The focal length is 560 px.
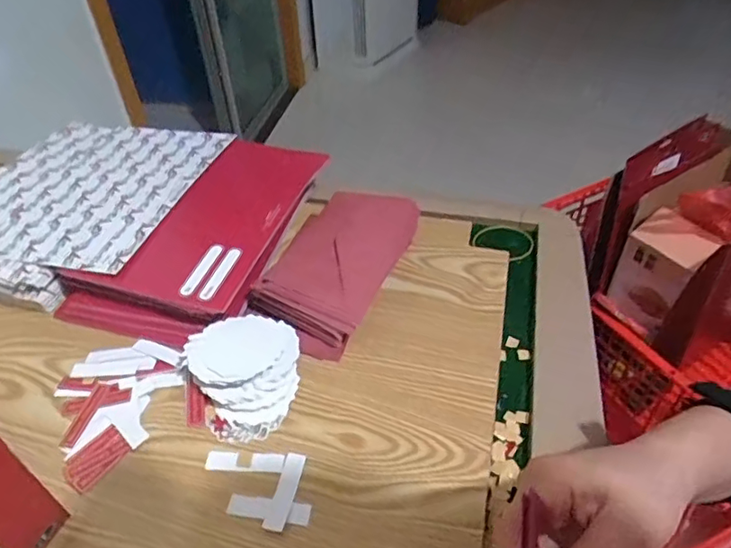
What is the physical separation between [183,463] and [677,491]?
32.3cm

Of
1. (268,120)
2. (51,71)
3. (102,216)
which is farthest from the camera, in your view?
(268,120)

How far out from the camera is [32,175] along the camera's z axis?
1.980ft

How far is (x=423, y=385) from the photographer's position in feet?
1.512

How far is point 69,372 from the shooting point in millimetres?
477

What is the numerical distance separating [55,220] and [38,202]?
0.040 metres

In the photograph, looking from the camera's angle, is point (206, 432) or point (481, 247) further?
point (481, 247)

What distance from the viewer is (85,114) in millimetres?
1180

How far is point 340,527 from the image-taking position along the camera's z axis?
0.380 meters

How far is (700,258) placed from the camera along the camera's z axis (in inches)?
26.97

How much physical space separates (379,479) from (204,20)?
150.3 centimetres

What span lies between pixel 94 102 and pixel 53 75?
3.56 inches

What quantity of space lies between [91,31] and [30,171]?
60.3 cm

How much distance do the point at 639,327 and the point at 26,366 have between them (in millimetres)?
658

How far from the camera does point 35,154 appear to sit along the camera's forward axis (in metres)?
0.633

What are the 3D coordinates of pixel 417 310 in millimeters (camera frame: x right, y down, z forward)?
(48, 34, 520)

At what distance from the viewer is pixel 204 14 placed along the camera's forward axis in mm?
1543

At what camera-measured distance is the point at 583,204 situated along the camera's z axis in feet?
2.928

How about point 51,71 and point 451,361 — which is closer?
point 451,361

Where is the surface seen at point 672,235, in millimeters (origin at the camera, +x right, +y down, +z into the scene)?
(383, -48, 716)

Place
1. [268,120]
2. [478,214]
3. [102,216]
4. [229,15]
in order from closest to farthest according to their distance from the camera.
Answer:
[102,216] → [478,214] → [229,15] → [268,120]

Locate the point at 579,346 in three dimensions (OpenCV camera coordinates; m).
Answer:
(0.250, 0.085, 0.664)
